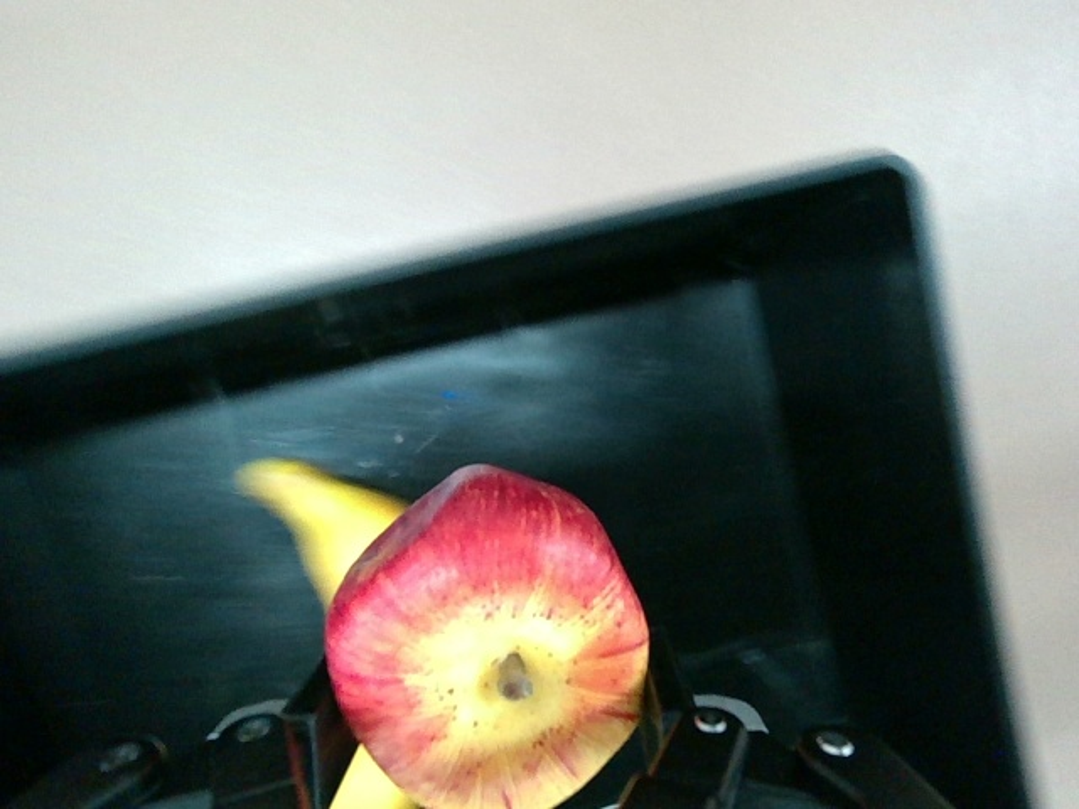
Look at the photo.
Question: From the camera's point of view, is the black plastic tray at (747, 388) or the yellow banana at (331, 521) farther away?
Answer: black plastic tray

